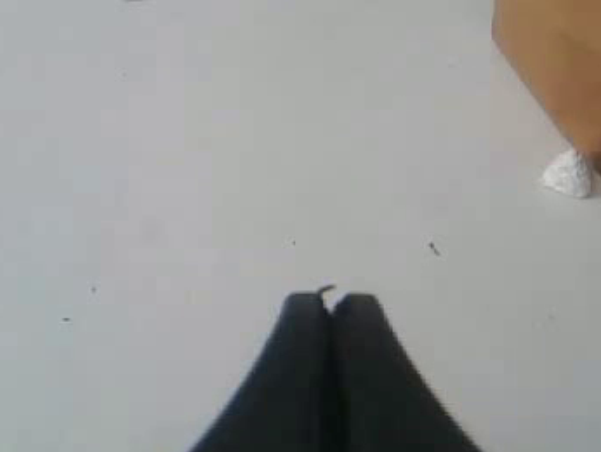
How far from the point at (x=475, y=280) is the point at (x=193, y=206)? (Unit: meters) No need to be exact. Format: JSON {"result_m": 0.13}
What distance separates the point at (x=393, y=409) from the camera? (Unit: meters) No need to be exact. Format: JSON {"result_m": 0.09}
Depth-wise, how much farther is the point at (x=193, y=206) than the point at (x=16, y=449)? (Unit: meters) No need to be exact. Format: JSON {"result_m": 0.07}
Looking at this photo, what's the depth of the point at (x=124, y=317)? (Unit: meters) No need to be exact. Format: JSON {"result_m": 0.33}
